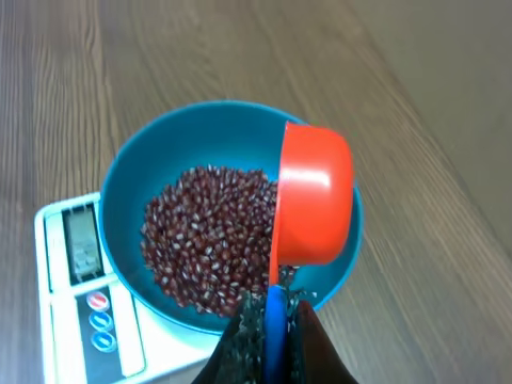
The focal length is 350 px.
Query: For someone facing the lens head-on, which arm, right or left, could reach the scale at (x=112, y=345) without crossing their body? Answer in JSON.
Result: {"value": "right"}
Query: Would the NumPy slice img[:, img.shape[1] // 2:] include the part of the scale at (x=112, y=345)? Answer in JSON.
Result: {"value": "no"}
